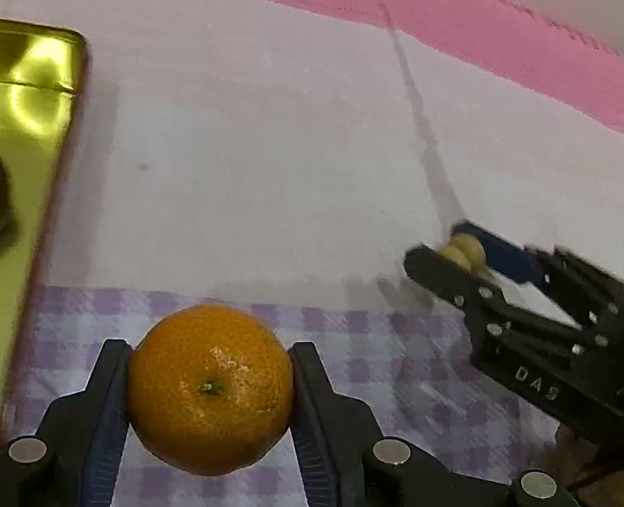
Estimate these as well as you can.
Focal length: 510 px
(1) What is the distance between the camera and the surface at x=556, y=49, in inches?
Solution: roughly 21.1 in
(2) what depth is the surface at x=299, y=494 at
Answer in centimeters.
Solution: roughly 21.0 cm
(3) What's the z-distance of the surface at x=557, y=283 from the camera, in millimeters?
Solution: roughly 255 mm
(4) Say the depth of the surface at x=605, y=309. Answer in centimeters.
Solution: roughly 22.8 cm
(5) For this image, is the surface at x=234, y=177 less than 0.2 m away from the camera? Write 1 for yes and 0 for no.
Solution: 0
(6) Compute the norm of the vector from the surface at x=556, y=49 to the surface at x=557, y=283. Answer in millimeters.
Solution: roughly 419 mm
